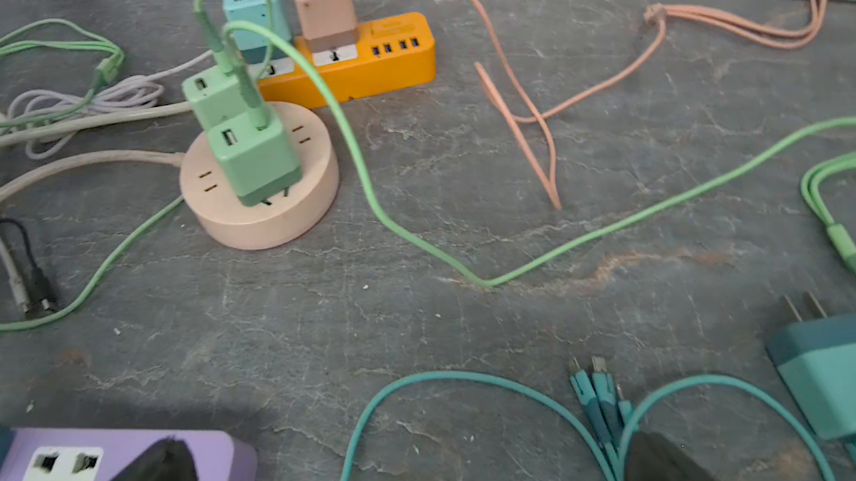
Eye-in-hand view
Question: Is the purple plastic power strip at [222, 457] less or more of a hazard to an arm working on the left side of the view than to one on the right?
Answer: More

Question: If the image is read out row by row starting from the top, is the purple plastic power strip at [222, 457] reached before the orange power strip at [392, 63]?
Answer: No

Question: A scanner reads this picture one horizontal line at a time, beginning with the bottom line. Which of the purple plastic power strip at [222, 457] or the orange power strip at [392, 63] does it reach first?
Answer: The purple plastic power strip

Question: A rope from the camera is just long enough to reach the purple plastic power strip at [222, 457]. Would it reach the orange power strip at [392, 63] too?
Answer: No

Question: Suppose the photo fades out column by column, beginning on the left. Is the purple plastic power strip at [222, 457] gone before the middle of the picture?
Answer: Yes

